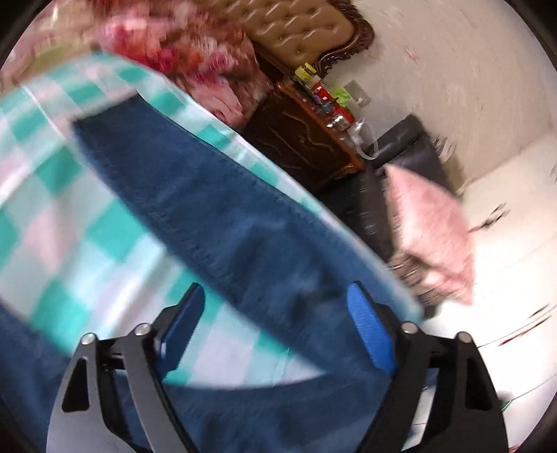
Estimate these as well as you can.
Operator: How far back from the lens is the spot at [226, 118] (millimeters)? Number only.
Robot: 601
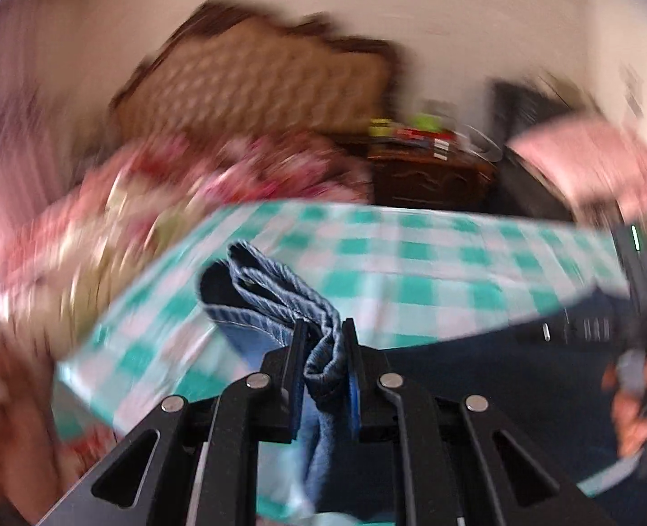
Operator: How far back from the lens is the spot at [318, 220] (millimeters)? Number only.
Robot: 601
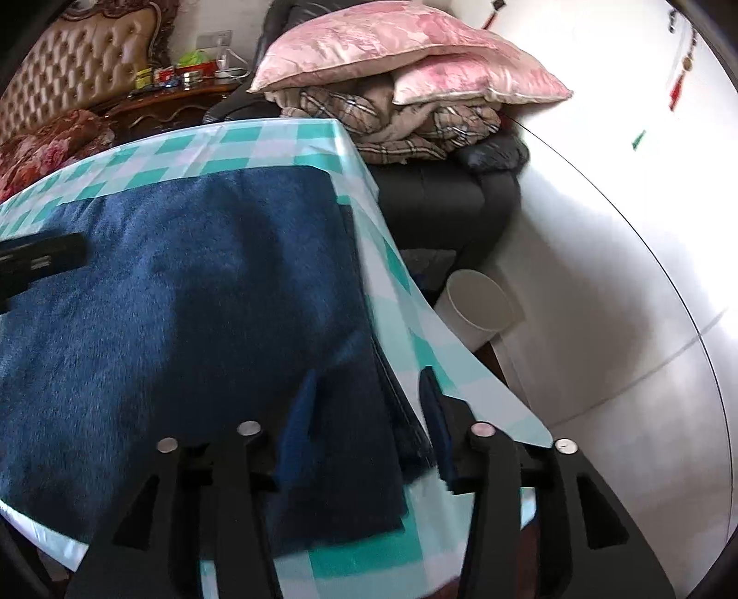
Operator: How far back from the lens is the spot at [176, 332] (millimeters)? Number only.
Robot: 110
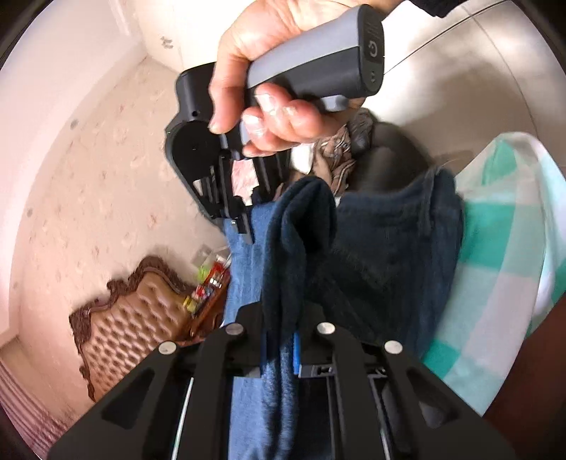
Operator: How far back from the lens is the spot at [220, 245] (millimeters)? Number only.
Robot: 1467
